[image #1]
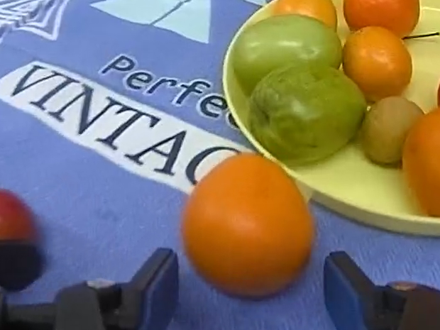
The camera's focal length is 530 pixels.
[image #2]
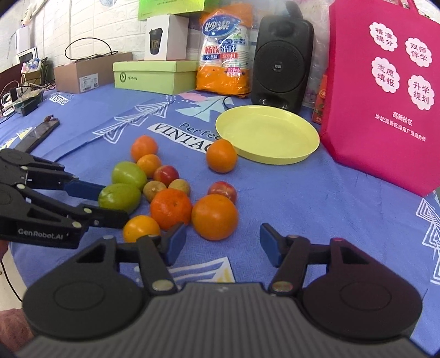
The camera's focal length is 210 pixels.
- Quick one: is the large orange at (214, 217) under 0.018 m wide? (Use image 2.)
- no
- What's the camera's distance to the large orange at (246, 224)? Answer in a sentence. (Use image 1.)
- Along the camera's viewing axis, the large orange at (246, 224) is 0.150 m out.
